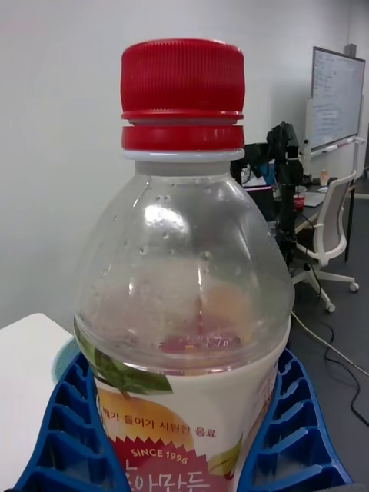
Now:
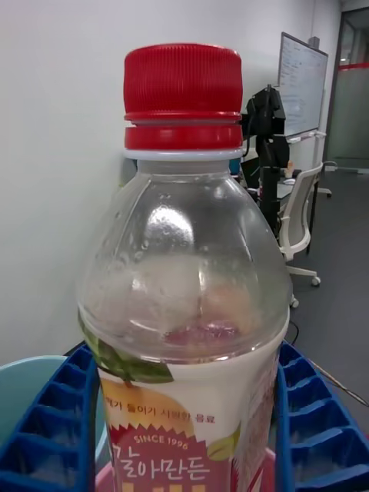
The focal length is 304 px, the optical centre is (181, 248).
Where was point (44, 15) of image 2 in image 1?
[101, 62]
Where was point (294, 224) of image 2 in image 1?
[328, 231]
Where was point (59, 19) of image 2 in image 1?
[112, 63]
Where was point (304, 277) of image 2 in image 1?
[341, 283]
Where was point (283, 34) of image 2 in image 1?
[315, 48]
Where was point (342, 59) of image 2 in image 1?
out of view
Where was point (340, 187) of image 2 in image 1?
out of view
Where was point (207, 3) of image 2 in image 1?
[240, 29]
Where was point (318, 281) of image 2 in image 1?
[356, 287]
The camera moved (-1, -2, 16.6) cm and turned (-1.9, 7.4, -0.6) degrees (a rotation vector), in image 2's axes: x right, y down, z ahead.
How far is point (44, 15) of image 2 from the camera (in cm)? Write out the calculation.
Match in image 1: (101, 62)
Lens distortion: too large to triangulate
Depth by eye ≈ 127.5 cm
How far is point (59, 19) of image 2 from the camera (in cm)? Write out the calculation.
Match in image 1: (112, 63)
Lens distortion: too large to triangulate
Depth by eye ≈ 132.6 cm
